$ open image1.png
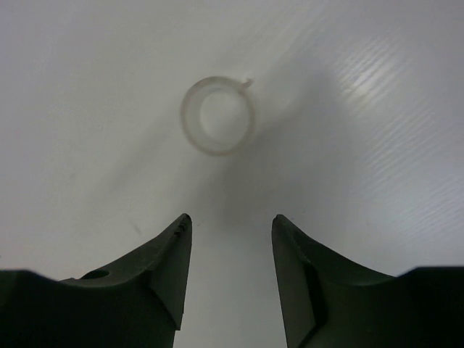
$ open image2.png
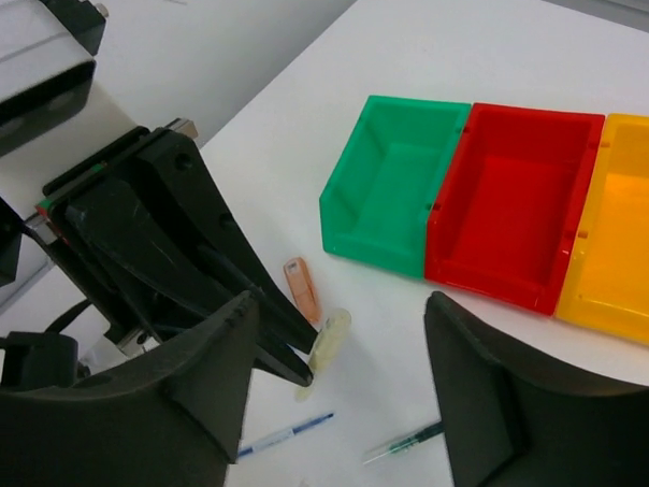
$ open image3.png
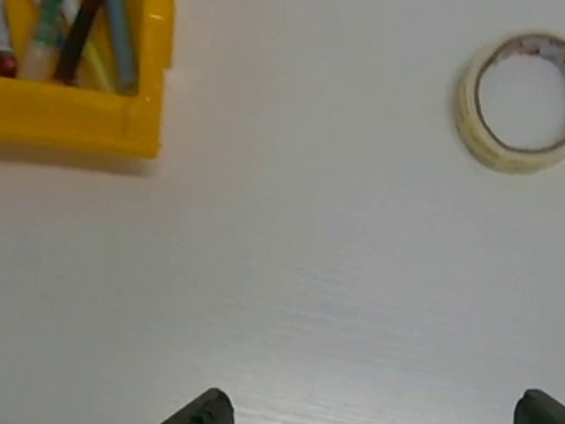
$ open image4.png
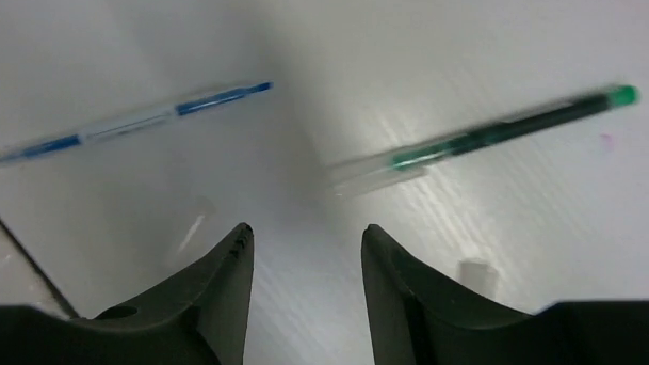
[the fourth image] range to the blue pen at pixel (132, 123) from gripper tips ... 10.7 cm
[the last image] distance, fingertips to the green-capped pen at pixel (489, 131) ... 10.0 cm
